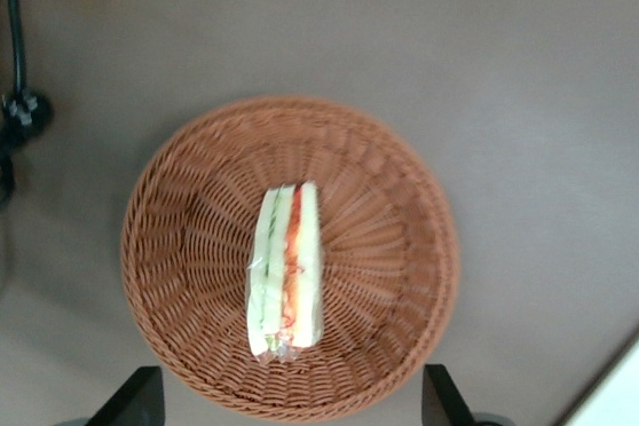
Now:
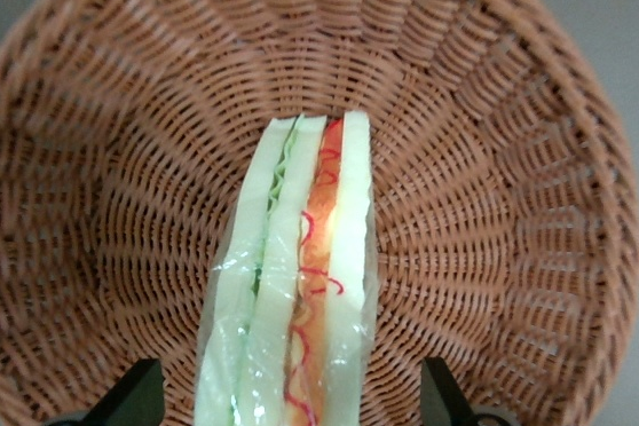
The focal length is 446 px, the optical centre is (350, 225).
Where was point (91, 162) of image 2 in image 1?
[179, 221]
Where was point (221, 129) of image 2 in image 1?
[242, 196]
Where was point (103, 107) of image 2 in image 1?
[183, 194]
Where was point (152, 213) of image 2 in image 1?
[213, 243]
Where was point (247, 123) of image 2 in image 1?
[255, 191]
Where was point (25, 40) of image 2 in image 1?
[150, 174]
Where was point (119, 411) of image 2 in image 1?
on the gripper
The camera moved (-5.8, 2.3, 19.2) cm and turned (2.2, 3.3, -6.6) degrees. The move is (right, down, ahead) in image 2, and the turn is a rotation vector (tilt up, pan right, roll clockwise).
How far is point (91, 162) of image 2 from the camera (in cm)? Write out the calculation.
In image 1: (179, 221)
Lens distortion: small
Without the rotation = (179, 221) rotated by (-2.2, -3.3, 6.6) degrees = (150, 217)
Shift in x = 150 − 91 = 59 px
Pixels from centre = 150 − 350 = -200 px
Depth = (focal length × move right − pixels from centre × move ahead) / shift = (446 × (-5.8) − (-200) × 19.2) / 59 = (-2586.8 − (-3840)) / 59 = 1253.2 / 59 = 21.2 cm
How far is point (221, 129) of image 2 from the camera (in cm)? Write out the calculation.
In image 1: (242, 196)
Lens distortion: small
Without the rotation = (242, 196) rotated by (-2.2, -3.3, 6.6) degrees = (218, 199)
Shift in y = 199 − 129 = 70 px
Pixels from centre = 199 − 225 = -26 px
Depth = (focal length × move down − pixels from centre × move ahead) / shift = (446 × 2.3 − (-26) × 19.2) / 70 = (1025.8 − (-499.2)) / 70 = 1525 / 70 = 21.8 cm
